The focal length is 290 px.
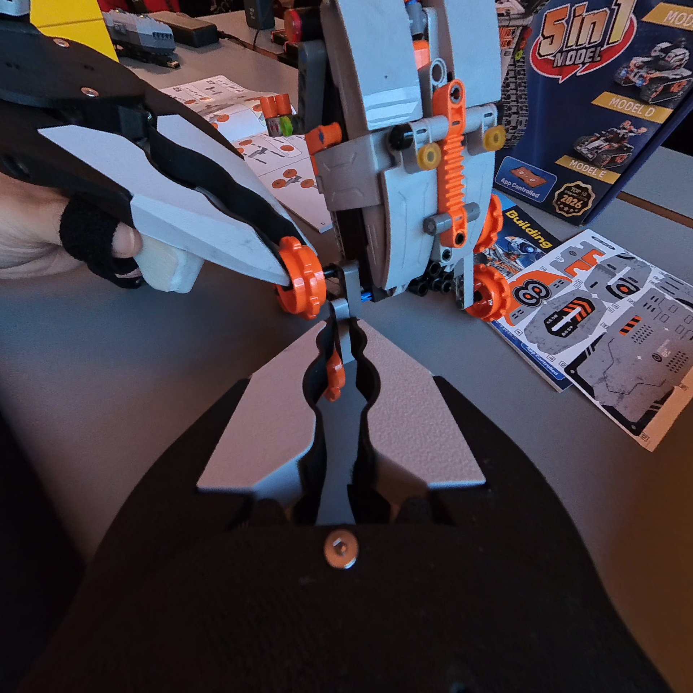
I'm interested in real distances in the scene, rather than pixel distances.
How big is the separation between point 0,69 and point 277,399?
0.164 meters

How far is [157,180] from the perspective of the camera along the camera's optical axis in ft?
0.383

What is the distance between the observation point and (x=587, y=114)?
0.225m

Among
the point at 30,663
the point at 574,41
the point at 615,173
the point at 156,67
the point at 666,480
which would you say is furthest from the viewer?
the point at 156,67

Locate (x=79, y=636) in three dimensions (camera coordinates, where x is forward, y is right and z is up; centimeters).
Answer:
(4.4, -4.0, -4.4)

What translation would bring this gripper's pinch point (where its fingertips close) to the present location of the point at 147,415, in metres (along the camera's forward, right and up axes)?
(0.010, -0.110, -0.052)

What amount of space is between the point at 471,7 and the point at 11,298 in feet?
0.999

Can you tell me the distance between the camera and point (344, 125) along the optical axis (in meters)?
0.117

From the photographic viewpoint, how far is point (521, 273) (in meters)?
0.235

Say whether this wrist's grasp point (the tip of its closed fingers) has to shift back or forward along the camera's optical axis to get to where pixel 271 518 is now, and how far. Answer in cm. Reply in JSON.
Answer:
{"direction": "back", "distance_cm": 9.6}

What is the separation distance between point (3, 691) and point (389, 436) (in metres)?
0.150

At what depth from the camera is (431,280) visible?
14.8cm

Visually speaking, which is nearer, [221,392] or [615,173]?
[221,392]

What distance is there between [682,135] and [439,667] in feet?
9.061

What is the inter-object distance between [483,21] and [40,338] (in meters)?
0.281

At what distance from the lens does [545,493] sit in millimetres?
62

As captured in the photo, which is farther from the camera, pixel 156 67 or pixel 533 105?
pixel 156 67

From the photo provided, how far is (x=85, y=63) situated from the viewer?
13.4cm

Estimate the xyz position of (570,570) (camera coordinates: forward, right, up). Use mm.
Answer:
(51, 39, -39)

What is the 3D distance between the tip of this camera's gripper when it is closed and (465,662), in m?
0.128

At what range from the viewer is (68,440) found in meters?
0.154

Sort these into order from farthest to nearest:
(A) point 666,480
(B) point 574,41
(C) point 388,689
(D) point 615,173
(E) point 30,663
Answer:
(D) point 615,173 > (B) point 574,41 > (A) point 666,480 > (E) point 30,663 > (C) point 388,689

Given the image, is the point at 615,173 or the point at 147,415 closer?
the point at 147,415

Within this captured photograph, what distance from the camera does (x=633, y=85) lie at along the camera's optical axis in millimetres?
201

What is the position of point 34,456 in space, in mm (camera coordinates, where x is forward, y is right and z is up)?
(149, -160, -56)

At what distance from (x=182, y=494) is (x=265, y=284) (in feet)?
0.580

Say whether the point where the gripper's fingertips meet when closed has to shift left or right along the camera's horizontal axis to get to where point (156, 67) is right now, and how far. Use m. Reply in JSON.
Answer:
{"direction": "left", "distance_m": 0.288}
